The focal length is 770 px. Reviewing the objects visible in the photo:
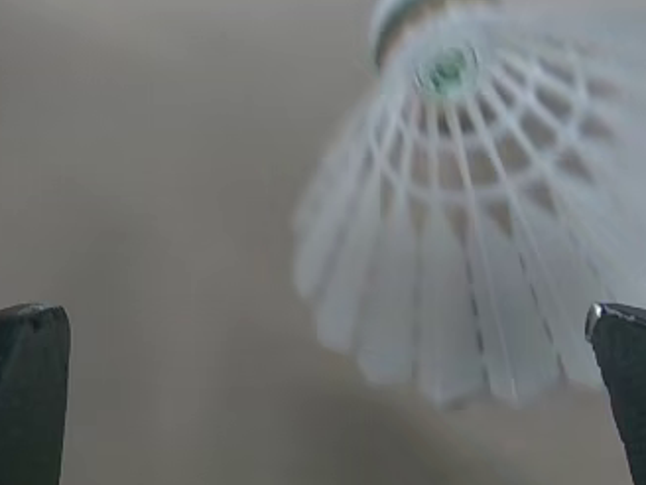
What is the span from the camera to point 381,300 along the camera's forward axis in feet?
0.44

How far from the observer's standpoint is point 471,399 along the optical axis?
122 mm

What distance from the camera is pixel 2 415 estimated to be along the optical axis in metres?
0.07

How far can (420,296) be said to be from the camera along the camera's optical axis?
0.13 meters

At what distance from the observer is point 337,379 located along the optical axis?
12.4 cm

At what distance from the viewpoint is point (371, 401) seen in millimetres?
121

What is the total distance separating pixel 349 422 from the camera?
11.8 cm

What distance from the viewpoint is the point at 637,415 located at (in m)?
0.09

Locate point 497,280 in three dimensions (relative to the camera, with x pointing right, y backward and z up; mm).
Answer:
(28, -128, -6)

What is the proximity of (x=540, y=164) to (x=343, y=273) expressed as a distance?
1.57 inches

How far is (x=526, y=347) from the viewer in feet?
0.40

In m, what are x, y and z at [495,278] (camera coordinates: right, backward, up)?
(0.028, -0.128, -0.006)

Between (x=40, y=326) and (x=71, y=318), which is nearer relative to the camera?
(x=40, y=326)

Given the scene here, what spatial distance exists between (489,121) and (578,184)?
0.067 ft

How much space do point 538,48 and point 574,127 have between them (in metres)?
0.02

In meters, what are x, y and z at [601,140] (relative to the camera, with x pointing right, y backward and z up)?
(0.050, -0.143, 0.018)

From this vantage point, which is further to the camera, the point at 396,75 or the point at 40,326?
the point at 396,75

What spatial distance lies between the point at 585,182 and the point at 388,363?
0.05 meters

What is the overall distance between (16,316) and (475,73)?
102mm

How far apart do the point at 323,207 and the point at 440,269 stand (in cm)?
2.8
